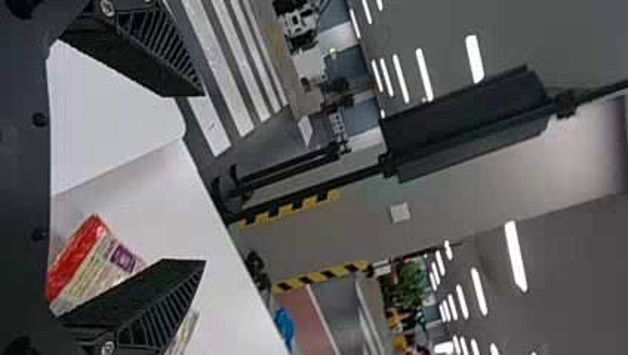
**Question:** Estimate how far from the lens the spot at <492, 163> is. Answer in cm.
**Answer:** 219.1 centimetres

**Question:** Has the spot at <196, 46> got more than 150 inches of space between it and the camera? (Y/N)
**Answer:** N

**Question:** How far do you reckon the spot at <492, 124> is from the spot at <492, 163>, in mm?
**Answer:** 946 millimetres

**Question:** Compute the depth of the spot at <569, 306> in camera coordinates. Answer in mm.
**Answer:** 4122 millimetres

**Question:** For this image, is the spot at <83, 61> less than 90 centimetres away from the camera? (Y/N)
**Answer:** Y

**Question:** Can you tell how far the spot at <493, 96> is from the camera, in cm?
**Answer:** 143.8 centimetres

